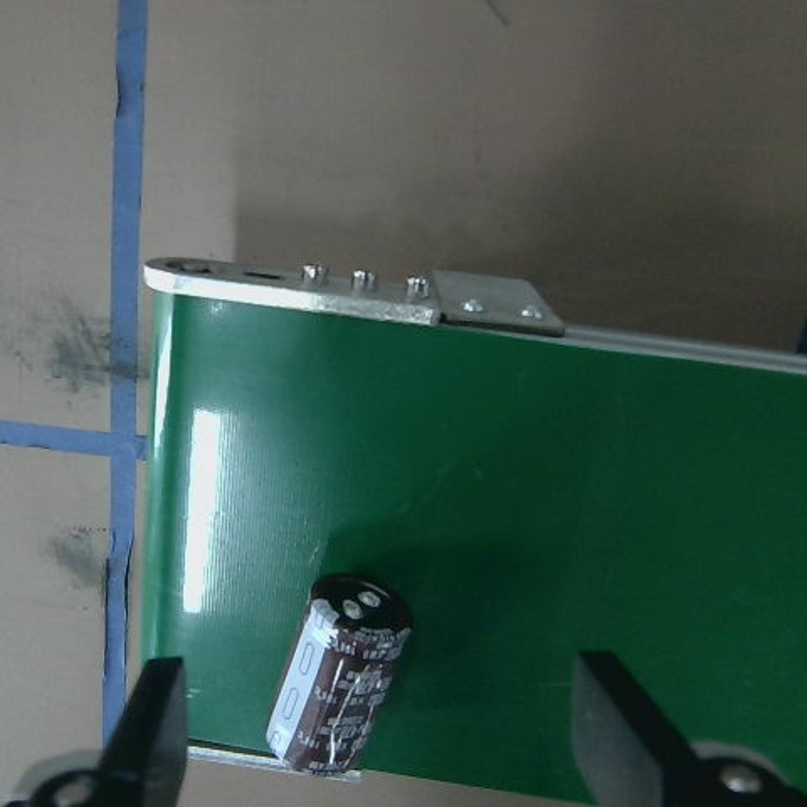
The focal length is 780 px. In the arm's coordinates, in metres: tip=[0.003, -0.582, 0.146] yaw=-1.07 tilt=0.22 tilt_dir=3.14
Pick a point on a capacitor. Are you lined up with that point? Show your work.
Capacitor: at (355, 622)
Going straight down, the gripper lands at: (381, 532)
Offset right in the picture ~ -0.006 m
Offset up in the picture ~ -0.019 m
Picture right, in the arm's axes = (cos(yaw), sin(yaw)) = (cos(-1.07), sin(-1.07)) = (0.480, -0.877)
Picture up, in the arm's axes = (-sin(yaw), cos(yaw)) = (0.877, 0.480)
Move = offset right * picture right + offset up * picture up = -0.006 * (0.480, -0.877) + (-0.019) * (0.877, 0.480) = (-0.020, -0.004) m
Target = tip + move = (0.003, -0.582) + (-0.020, -0.004) = (-0.017, -0.586) m
Distance to move = sqrt((-0.020)**2 + (-0.004)**2) = 0.02040 m
Lined up (within 0.02 m)? 0.02040 >= 0.02, so no
